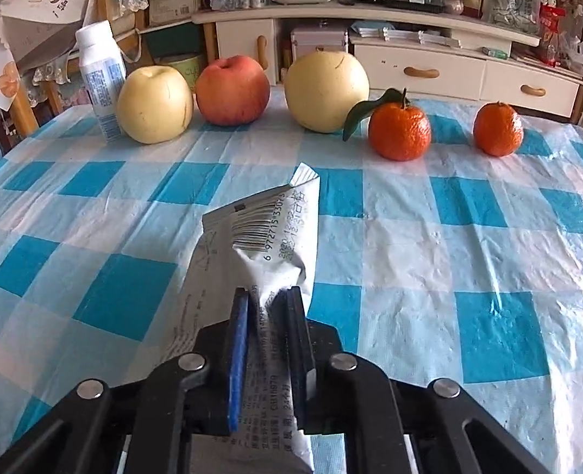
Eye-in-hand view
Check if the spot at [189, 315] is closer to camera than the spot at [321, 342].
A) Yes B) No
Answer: B) No
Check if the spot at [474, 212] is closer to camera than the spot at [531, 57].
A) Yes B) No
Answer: A) Yes
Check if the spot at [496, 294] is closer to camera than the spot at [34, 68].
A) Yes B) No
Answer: A) Yes
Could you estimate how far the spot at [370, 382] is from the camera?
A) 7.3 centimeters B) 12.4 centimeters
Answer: A) 7.3 centimeters
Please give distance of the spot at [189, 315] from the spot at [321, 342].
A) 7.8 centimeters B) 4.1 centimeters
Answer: A) 7.8 centimeters
